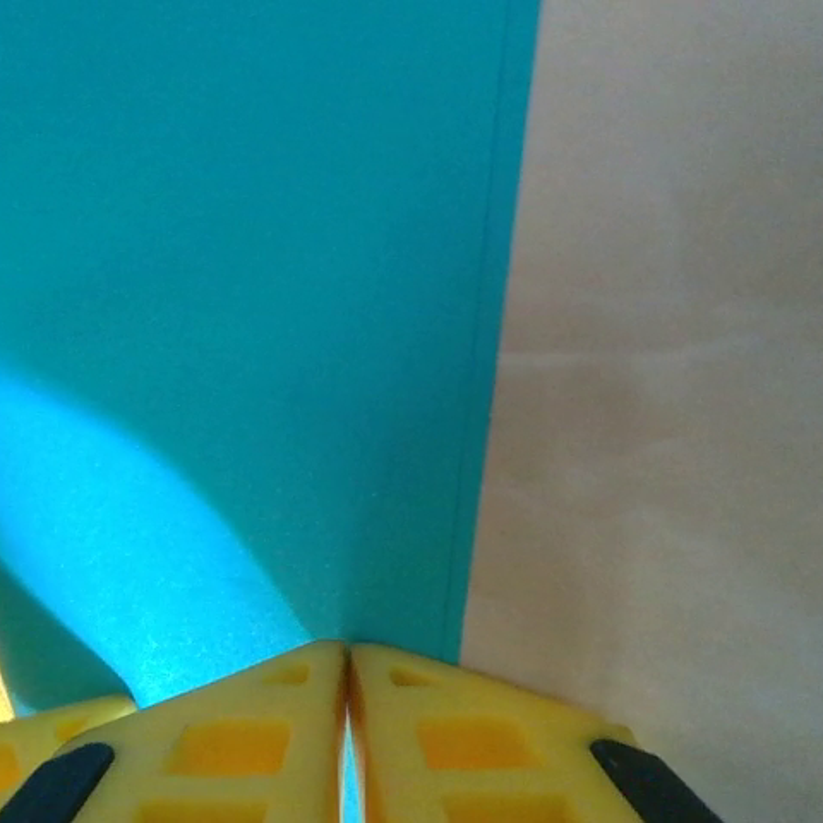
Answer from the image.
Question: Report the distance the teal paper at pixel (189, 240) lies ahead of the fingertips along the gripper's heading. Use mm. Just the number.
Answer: 13

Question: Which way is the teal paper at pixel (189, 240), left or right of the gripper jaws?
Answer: left

